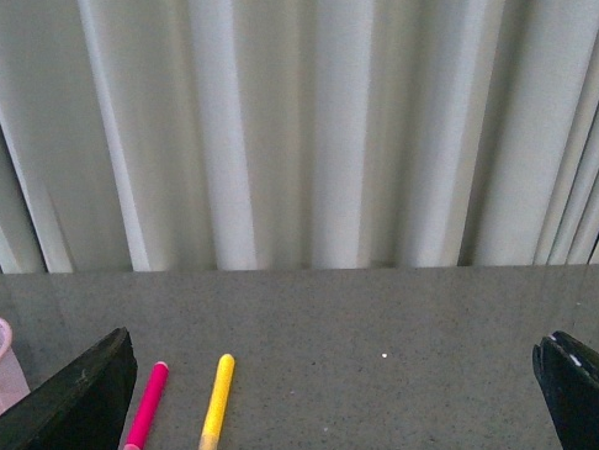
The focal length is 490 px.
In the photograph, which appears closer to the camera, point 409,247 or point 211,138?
point 211,138

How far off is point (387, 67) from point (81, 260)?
0.482 m

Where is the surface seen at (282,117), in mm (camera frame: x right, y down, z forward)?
(-21, -133, 613)

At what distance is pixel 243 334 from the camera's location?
545 millimetres

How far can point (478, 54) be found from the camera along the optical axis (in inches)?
20.46

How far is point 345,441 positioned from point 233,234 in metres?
0.322

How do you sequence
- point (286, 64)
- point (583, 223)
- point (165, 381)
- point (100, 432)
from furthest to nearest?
point (583, 223)
point (286, 64)
point (165, 381)
point (100, 432)

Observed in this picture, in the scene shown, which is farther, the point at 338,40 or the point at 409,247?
the point at 409,247

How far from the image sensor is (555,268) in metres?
0.659

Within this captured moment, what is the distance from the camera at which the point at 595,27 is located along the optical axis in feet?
1.613

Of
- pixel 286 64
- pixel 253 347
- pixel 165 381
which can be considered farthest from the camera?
pixel 286 64

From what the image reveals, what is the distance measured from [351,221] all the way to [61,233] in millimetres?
383

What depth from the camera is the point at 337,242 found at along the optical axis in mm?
662

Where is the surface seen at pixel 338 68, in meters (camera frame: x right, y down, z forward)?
(0.043, -0.175, 0.552)

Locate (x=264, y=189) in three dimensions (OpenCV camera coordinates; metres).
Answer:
(-0.045, -0.046, 0.629)

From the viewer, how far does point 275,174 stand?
2.099ft

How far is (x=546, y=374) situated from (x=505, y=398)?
414 mm

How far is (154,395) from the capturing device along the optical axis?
452mm

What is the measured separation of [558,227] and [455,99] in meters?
0.236

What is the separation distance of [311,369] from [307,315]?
93 millimetres

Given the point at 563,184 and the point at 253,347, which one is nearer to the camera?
the point at 253,347

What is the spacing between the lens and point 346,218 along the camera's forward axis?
2.092 feet

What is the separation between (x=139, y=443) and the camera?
0.407m
